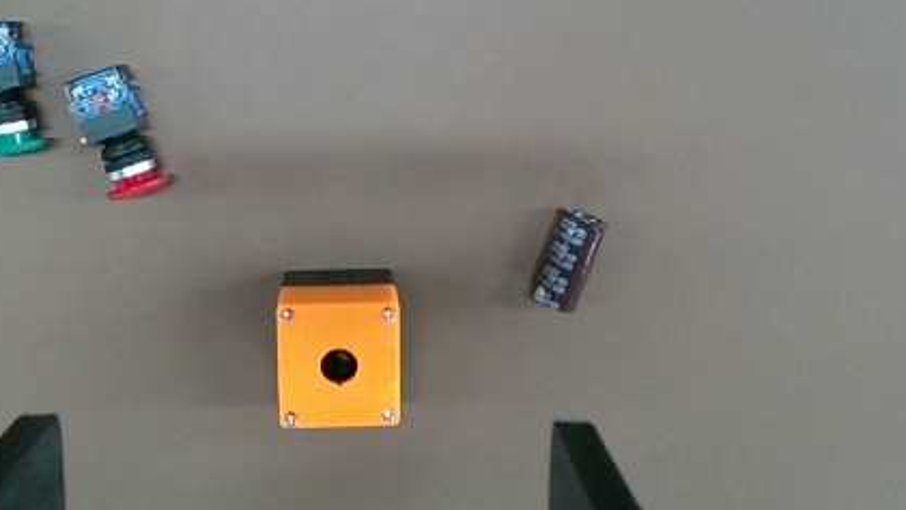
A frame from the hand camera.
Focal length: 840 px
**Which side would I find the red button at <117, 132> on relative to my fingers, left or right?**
left

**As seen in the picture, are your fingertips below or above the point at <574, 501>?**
above

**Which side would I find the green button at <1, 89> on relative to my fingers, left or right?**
left

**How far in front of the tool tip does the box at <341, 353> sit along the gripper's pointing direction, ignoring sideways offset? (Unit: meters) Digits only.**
0.323

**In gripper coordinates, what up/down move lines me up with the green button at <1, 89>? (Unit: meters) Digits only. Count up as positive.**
0.051

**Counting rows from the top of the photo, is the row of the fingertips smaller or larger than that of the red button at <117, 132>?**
larger

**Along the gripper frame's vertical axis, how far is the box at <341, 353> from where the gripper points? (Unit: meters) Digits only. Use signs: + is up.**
-0.107

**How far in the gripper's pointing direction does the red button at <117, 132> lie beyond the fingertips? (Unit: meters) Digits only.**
0.337

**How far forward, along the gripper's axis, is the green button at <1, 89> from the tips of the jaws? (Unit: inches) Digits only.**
13.2

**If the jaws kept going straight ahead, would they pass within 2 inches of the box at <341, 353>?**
no

